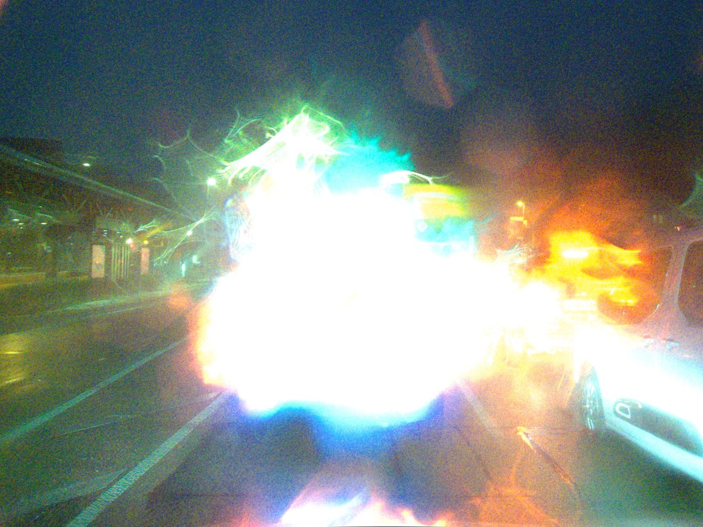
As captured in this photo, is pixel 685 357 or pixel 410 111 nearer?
pixel 685 357

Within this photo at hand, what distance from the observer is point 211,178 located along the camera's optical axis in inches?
609

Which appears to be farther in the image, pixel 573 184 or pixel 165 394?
pixel 573 184

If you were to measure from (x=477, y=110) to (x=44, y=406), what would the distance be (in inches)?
1743

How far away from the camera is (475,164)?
4911cm

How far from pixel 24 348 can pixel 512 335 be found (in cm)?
836

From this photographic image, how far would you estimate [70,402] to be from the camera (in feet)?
25.3

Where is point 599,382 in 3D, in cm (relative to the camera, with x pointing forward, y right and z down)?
(610, 217, 99)

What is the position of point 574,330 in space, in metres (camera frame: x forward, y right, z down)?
(9.63, 3.07, 0.87)

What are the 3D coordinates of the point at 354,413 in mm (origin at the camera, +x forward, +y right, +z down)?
(5474, 29, 1105)

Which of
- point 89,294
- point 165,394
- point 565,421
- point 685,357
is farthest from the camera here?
point 89,294

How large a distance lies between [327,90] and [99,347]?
8.78m

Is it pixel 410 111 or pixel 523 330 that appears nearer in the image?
pixel 523 330

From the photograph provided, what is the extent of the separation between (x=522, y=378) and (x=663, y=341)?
496 centimetres

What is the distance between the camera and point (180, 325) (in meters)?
17.0

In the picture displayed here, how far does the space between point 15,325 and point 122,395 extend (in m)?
8.90

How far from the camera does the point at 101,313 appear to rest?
2011 centimetres

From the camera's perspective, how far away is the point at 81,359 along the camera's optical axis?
36.9 feet

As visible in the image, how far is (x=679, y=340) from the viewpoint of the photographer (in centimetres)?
452

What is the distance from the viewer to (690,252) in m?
4.56

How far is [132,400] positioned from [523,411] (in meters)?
4.23

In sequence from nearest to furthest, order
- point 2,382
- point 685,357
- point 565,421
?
point 685,357 → point 565,421 → point 2,382

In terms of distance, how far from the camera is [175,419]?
7.03 meters
